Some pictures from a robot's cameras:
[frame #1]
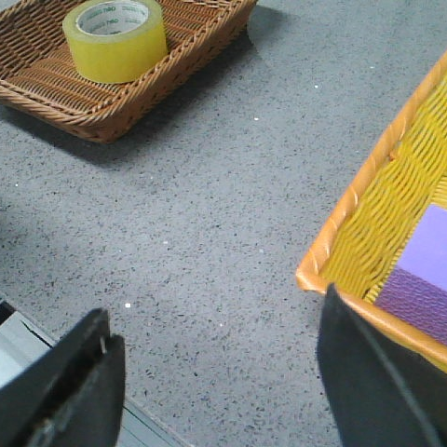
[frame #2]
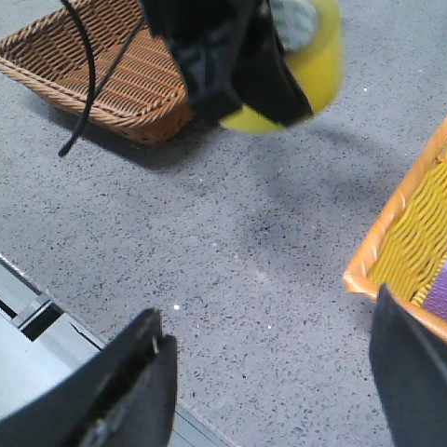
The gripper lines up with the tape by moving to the right.
